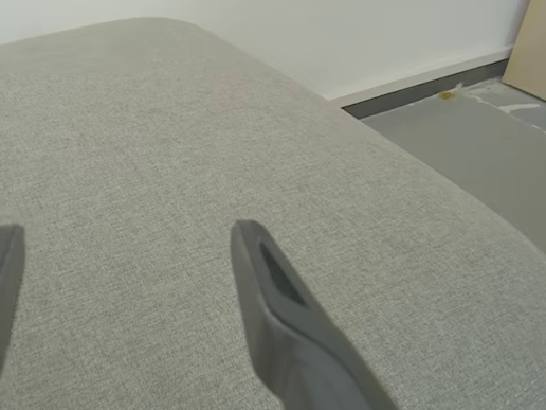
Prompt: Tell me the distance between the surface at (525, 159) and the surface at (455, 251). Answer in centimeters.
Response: 81.1 cm.

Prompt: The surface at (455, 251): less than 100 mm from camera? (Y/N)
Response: N.

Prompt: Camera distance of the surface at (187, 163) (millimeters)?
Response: 321 mm.

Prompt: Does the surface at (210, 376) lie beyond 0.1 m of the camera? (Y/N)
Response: Y.

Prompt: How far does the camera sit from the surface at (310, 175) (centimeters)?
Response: 33.1 cm.

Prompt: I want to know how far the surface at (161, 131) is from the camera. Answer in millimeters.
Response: 346 mm.

